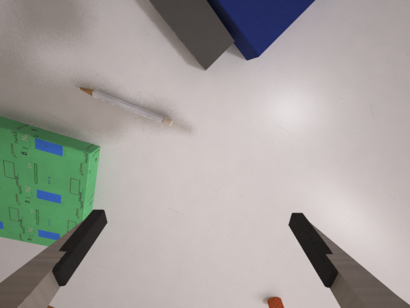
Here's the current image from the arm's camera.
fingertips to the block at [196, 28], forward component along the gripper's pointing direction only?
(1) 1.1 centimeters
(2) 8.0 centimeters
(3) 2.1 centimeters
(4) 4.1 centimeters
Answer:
2
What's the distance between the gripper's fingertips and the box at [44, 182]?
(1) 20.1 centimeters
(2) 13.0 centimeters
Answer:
1
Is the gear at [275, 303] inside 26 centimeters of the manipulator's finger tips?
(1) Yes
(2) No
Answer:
2
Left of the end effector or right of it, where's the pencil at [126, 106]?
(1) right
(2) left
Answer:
2
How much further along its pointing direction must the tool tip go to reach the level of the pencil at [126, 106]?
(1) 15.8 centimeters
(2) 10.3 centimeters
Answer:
2
